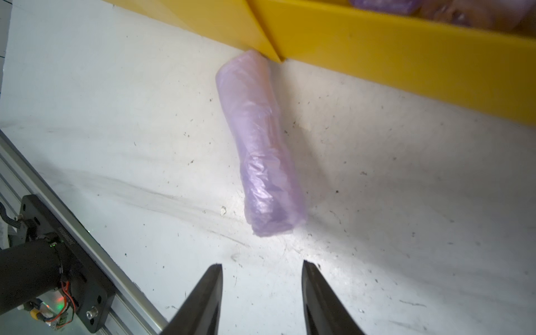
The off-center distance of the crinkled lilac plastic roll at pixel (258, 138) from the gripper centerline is 0.3 cm to the left.
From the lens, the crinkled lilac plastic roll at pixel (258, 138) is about 11.9 cm away.
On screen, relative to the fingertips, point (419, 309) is lower.
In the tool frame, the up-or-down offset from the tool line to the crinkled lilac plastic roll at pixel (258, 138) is 5.0 cm up.
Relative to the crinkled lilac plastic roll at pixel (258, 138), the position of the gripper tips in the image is lower.
